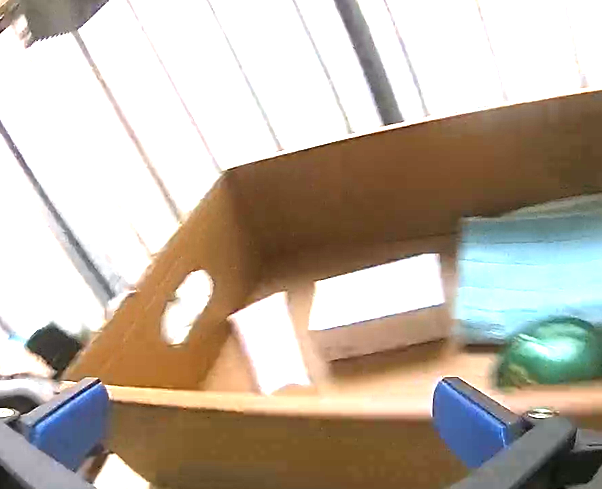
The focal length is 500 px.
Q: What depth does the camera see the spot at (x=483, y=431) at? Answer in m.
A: roughly 0.094 meters
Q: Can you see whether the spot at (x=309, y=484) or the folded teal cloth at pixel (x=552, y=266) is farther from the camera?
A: the folded teal cloth at pixel (x=552, y=266)
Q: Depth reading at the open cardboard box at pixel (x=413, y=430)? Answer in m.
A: roughly 0.196 meters
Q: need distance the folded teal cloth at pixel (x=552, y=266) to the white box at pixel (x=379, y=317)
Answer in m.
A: roughly 0.138 meters
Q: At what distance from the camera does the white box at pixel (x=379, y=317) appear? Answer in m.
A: roughly 0.357 meters
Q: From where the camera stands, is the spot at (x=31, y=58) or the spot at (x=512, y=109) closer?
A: the spot at (x=512, y=109)
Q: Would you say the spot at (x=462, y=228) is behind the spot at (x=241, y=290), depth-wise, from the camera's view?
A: no
